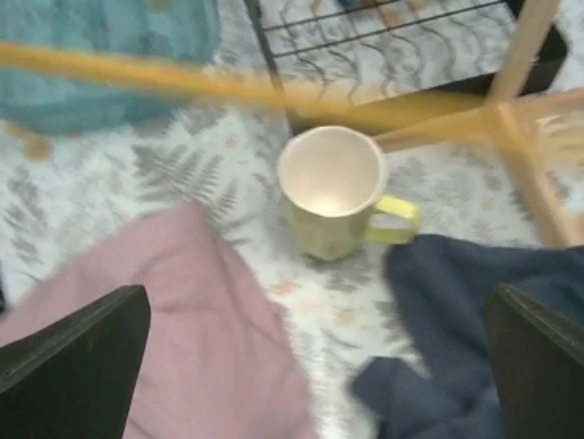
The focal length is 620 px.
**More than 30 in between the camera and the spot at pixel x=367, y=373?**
no

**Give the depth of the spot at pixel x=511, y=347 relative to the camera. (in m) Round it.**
0.13 m

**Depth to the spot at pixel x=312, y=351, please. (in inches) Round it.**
21 in

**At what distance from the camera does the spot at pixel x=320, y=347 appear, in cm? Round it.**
53 cm

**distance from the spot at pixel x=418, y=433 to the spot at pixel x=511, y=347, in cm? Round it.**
34 cm

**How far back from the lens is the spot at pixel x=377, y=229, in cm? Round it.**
52 cm

